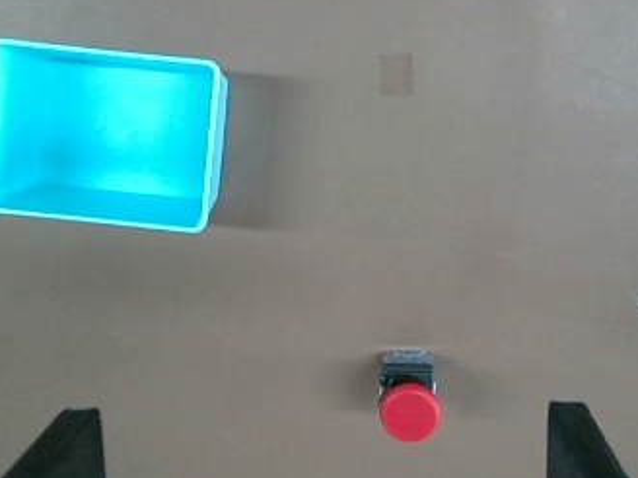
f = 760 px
**In this picture, the red button at [407, 407] is left of the gripper or right?**
From what I can see, right.

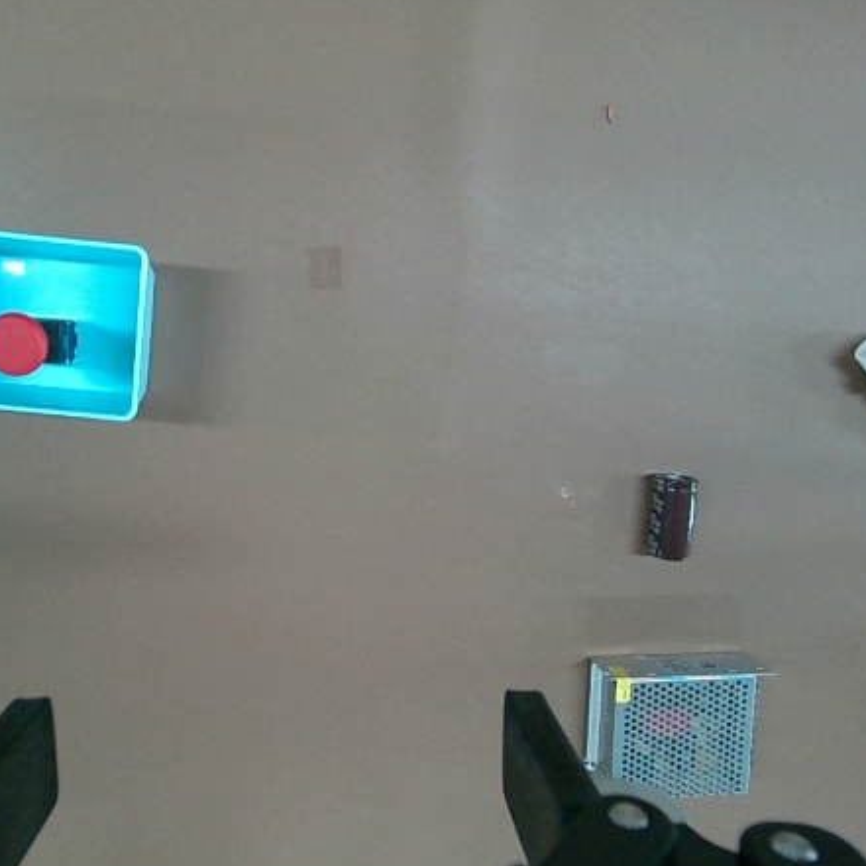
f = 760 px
**In this picture, the red button at [14, 342] is left of the gripper or right?**
From what I can see, left.

